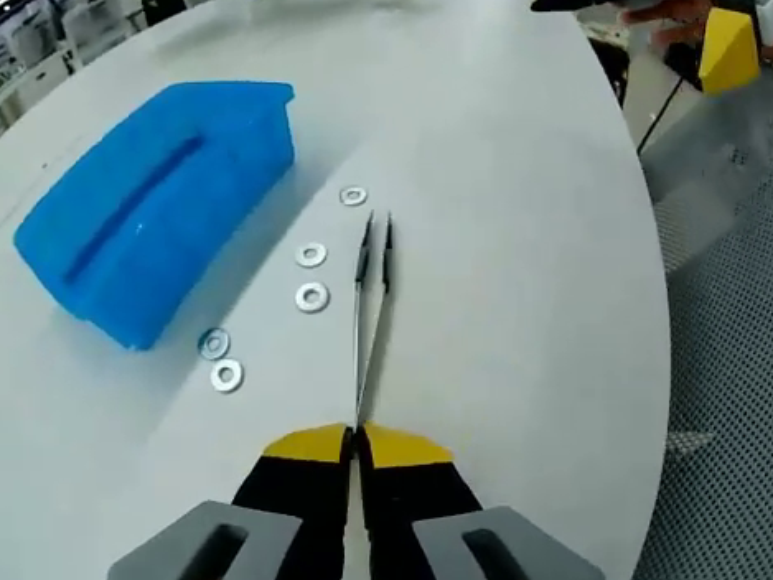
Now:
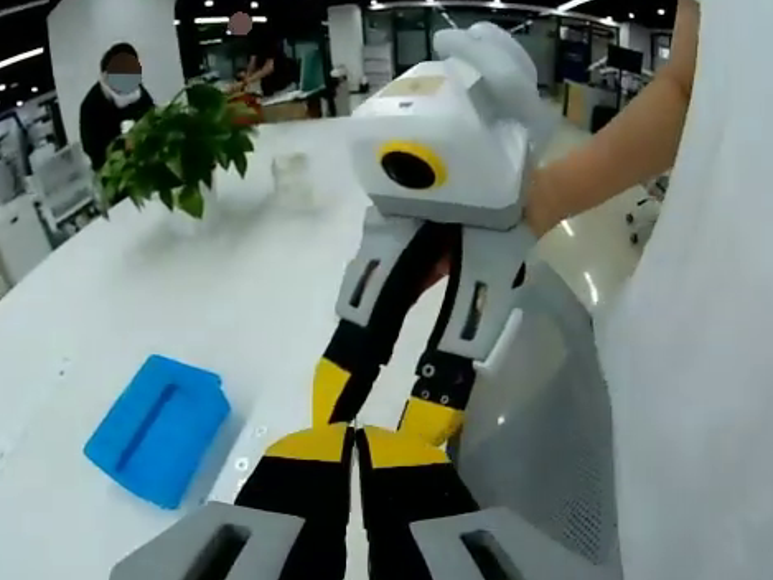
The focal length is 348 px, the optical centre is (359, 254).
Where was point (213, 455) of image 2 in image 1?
[249, 241]
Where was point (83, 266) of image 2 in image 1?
[105, 70]
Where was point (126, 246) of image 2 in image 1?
[162, 44]
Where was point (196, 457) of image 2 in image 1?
[215, 239]
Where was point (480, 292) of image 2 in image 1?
moved
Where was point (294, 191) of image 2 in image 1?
out of view
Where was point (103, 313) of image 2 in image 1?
[117, 97]
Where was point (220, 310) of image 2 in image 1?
[285, 68]
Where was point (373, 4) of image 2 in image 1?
out of view
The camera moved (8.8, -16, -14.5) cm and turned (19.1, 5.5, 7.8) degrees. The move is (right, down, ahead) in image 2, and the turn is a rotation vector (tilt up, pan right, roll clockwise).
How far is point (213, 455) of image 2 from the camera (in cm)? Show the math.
Same point in image 1: (249, 241)
Lens distortion: too large to triangulate
Estimated depth ≈ 31.5 cm
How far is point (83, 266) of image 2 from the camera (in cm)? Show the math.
Same point in image 1: (105, 70)
Lens distortion: too large to triangulate
Estimated depth ≈ 69.0 cm
